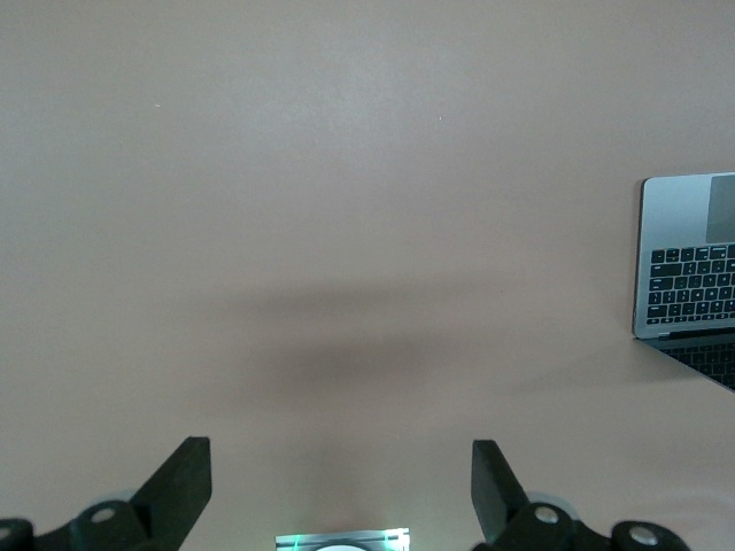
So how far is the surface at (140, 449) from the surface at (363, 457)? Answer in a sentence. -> The estimated distance from the surface at (363, 457) to the surface at (140, 449) is 30 centimetres.
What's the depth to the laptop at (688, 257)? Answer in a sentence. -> The laptop at (688, 257) lies at roughly 57 centimetres from the camera.
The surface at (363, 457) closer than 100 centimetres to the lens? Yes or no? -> Yes.
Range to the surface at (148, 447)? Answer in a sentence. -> The distance between the lens and the surface at (148, 447) is 60 centimetres.
